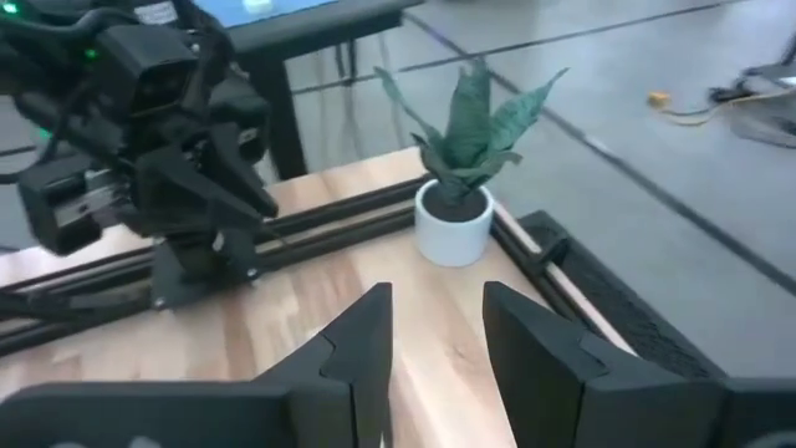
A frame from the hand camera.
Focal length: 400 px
Prompt: Is the gripper to the left of the plant in the image?
Response: Yes.

Prompt: How far forward is the plant, measured from the fingertips along where the gripper points? No need to be exact. Write numbers in words.
Response: Three hundred thirty-four millimetres.

